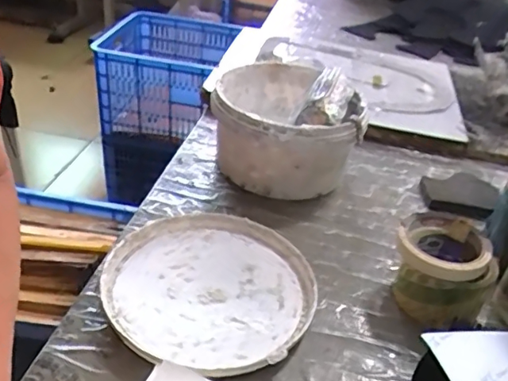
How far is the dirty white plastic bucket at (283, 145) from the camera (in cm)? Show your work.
Endpoints: (212, 113), (368, 113)
True size ≈ 22.1 cm
Size in pixels = 368 - 212 = 156 px
Focal length ≈ 530 px
Depth = focal length * true size / size in pixels = 530 * 22.1 / 156 = 75.1 cm
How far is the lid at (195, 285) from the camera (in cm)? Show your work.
Endpoints: (99, 294), (317, 294)
True size ≈ 22.5 cm
Size in pixels = 317 - 99 = 218 px
Depth = focal length * true size / size in pixels = 530 * 22.5 / 218 = 54.7 cm
